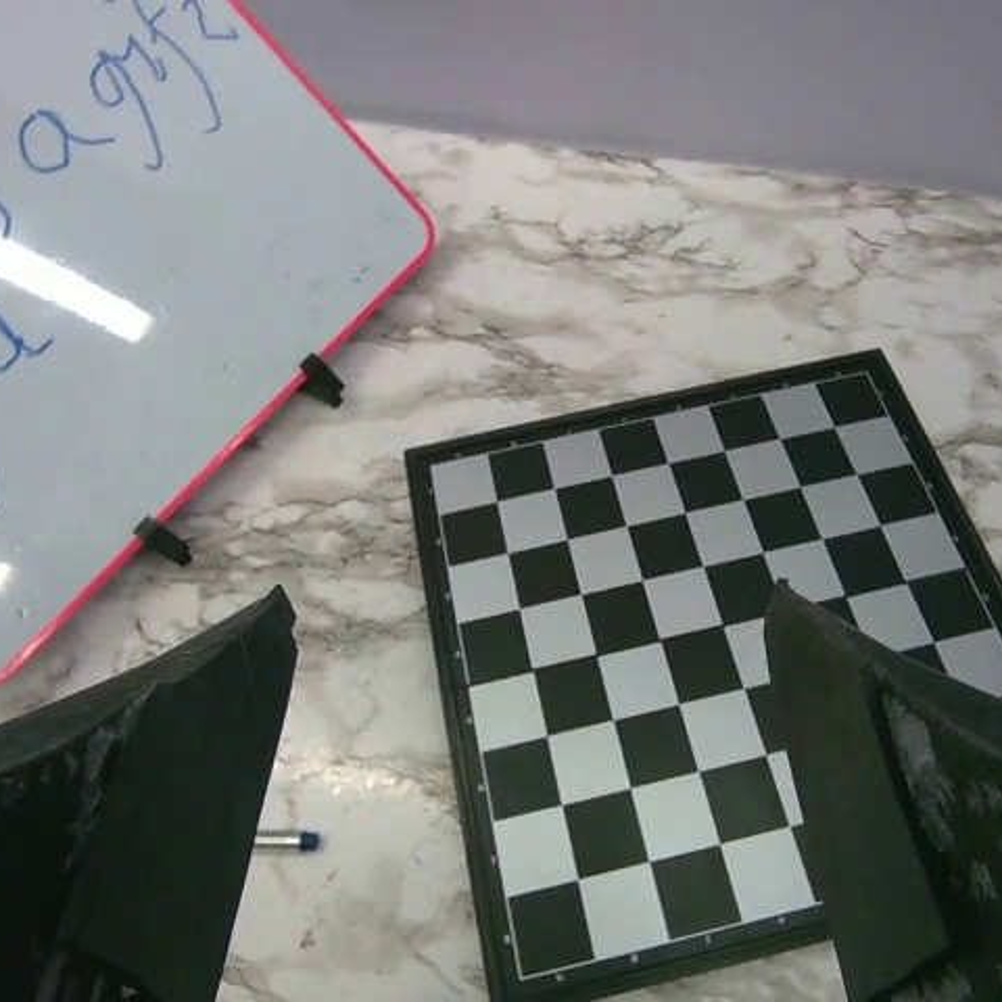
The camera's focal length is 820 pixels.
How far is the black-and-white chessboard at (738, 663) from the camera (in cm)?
45.5
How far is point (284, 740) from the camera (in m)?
0.454
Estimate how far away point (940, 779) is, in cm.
8.8
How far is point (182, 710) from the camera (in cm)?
10.7
